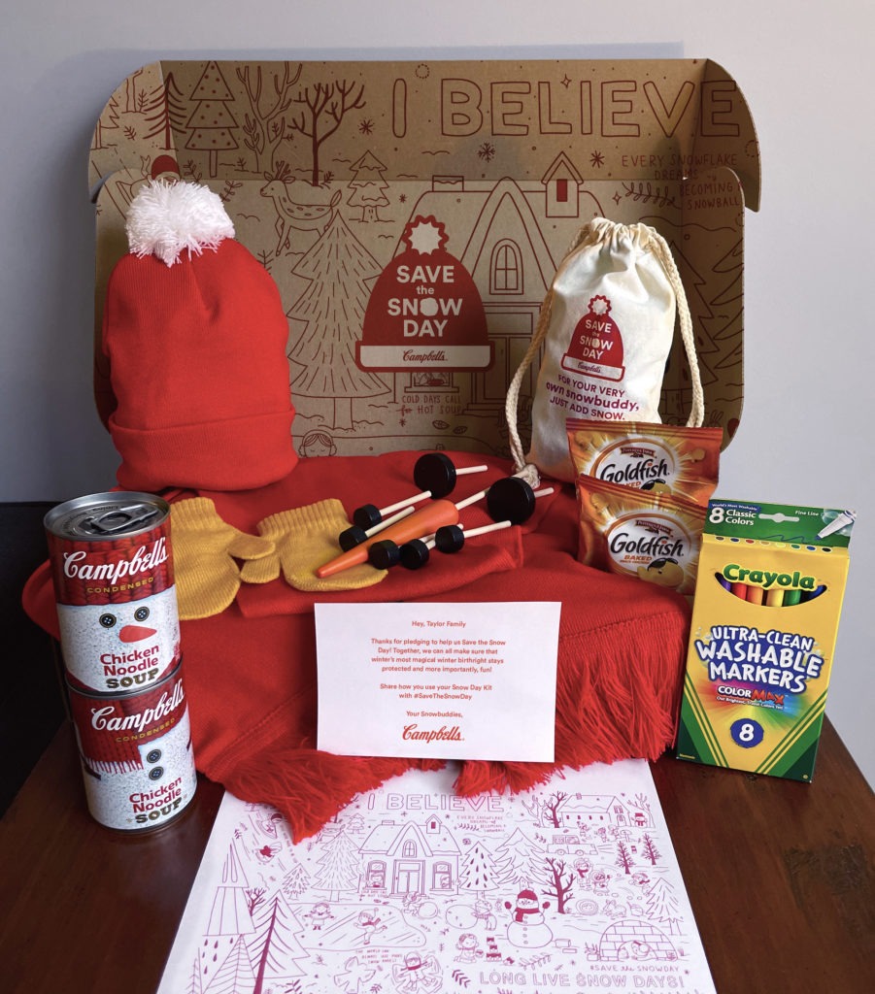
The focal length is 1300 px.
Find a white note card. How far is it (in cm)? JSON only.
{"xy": [439, 679], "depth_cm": 78.2}
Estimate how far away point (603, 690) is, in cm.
79.9
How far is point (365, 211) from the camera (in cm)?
107.8
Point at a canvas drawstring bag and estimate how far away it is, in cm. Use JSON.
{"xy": [602, 343], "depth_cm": 96.1}
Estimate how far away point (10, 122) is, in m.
1.083
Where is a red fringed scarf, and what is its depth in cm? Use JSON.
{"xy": [283, 651], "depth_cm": 80.2}
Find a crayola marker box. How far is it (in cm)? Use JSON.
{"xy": [762, 635], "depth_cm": 76.5}
